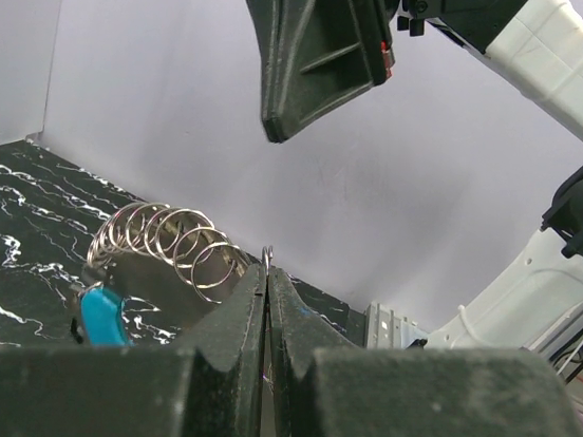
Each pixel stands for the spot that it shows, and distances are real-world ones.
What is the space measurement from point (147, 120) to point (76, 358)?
0.767 m

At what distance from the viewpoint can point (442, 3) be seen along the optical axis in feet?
0.899

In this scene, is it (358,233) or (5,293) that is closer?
(5,293)

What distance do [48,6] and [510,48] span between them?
731 mm

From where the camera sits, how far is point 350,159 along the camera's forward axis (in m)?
0.692

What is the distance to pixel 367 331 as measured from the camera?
0.736 meters

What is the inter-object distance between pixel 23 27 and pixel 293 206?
541mm

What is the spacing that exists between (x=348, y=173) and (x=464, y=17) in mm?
425

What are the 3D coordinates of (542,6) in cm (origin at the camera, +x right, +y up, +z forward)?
(16.7, 14.1, 28.3)

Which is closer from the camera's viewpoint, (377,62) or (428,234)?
(377,62)

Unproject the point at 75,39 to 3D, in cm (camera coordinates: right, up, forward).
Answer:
(-38.3, 31.8, 71.4)

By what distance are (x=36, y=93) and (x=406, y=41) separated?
2.183 feet

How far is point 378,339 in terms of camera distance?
0.723 m

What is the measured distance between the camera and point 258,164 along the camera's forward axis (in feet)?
2.377

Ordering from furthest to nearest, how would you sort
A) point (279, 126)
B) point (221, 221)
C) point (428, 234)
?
point (221, 221) > point (428, 234) > point (279, 126)

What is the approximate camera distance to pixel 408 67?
619 mm

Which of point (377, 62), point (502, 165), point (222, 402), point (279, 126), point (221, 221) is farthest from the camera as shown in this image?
point (221, 221)

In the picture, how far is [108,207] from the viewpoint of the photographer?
27.91 inches

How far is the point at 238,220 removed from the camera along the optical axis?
0.779 meters

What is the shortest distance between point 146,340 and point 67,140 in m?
0.494

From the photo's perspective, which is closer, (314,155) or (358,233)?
(314,155)

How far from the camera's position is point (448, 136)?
64.8cm

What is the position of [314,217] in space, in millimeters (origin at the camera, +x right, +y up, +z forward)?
(40, 1, 748)
